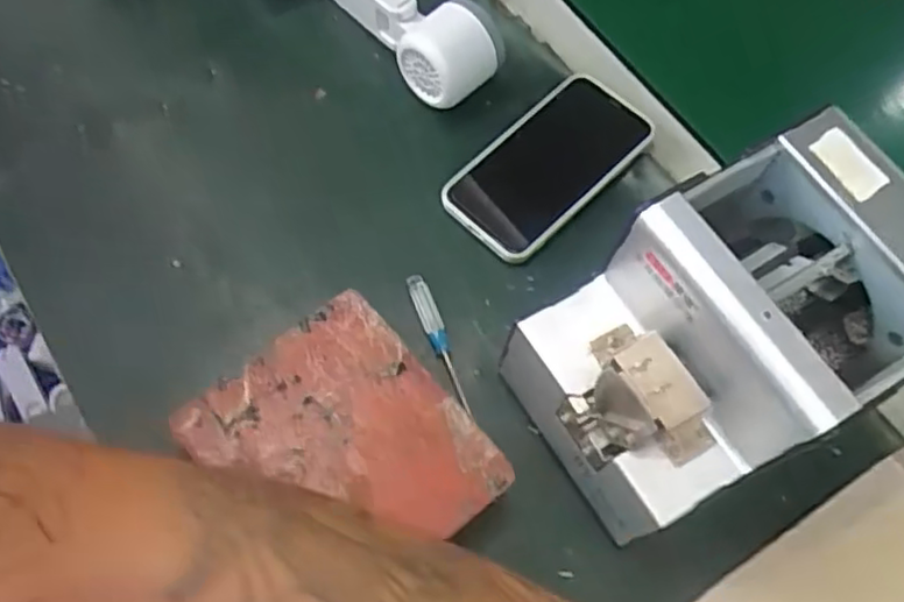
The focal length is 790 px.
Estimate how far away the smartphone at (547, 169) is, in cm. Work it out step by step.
Edge pixels: (474, 235), (621, 99)
True size parallel to the image plane ≈ 13.5 cm
Size in the image = √((621 - 474)² + (235 - 99)²) = 200 px
Depth = focal length · true size / size in the image = 790 · 13.5 / 200 = 53.3 cm
